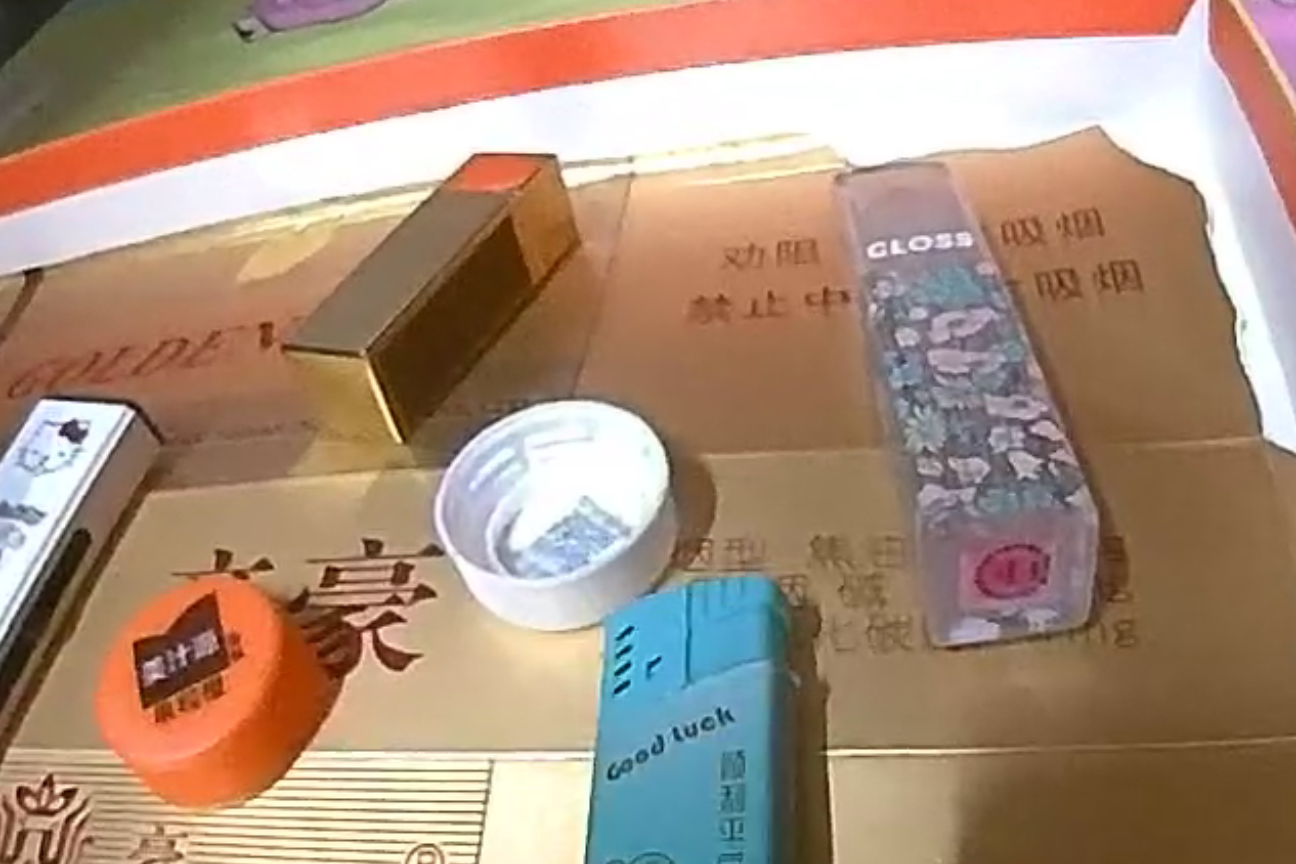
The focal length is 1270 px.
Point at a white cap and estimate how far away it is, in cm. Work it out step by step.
Pixel: (551, 508)
Edges: (462, 581), (663, 441)
Apparent size = √((663 − 462)² + (581 − 441)²) = 245 px
True size ≈ 3.1 cm
Depth = focal length × true size / apparent size = 1270 × 3.1 / 245 = 16.1 cm
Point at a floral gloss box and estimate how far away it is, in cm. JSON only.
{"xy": [971, 430], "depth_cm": 14.3}
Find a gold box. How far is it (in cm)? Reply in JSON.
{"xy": [435, 314], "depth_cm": 19.0}
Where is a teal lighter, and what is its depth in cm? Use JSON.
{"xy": [678, 860], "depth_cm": 12.7}
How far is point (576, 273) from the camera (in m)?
0.213
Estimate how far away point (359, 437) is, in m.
0.192
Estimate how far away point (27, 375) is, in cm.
23.8
